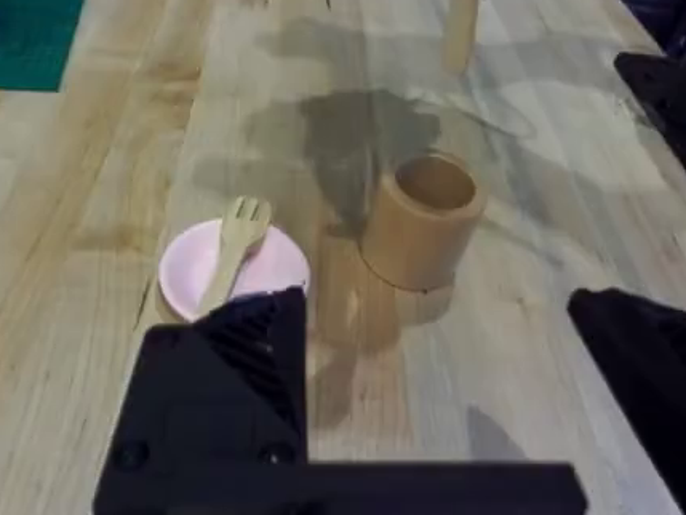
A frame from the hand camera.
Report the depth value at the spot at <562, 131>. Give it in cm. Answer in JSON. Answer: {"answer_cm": 47.9}
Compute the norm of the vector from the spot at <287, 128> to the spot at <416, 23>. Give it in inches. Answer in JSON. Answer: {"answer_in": 9.1}
